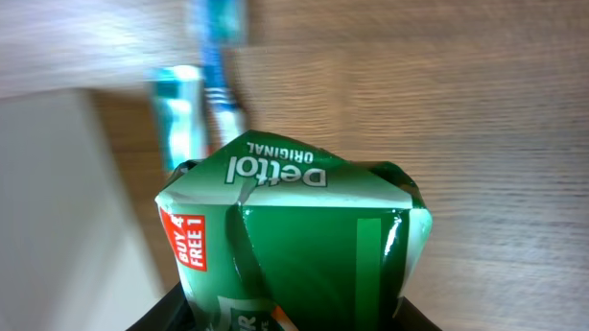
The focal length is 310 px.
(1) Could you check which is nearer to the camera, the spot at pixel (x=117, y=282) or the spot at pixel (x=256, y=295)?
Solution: The spot at pixel (x=256, y=295).
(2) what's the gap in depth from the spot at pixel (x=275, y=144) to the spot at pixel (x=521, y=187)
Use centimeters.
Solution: 10.4 cm.
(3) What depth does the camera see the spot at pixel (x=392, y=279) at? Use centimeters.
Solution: 6.1 cm.
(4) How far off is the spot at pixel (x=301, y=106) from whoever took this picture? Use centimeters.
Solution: 18.5 cm.
